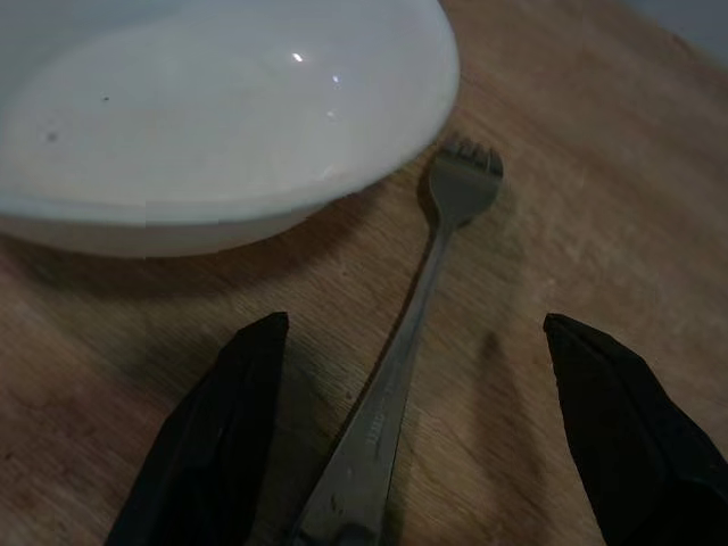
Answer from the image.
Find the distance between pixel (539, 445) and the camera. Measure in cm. The camera is 11.7 cm from pixel (539, 445).
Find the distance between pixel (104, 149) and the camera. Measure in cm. The camera is 12.7 cm from pixel (104, 149).
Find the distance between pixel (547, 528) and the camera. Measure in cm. The camera is 10.6 cm from pixel (547, 528).
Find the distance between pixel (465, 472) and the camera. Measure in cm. The camera is 10.8 cm from pixel (465, 472).
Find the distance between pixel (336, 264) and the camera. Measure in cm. The camera is 12.9 cm from pixel (336, 264).
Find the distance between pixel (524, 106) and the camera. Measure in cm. The camera is 20.3 cm from pixel (524, 106).
